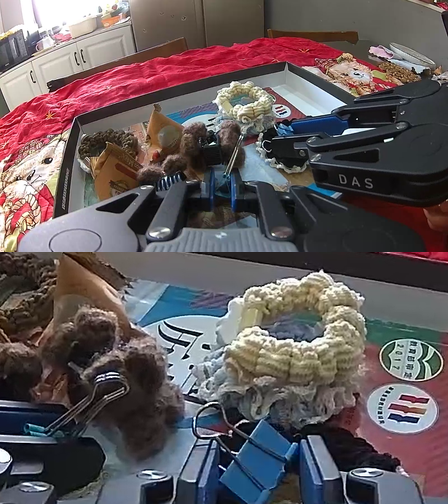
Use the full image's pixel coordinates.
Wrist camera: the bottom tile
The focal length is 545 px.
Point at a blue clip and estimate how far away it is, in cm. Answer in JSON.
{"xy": [255, 459], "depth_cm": 13.6}
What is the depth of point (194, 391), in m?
0.226
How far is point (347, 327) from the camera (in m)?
0.203
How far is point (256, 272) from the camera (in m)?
0.281
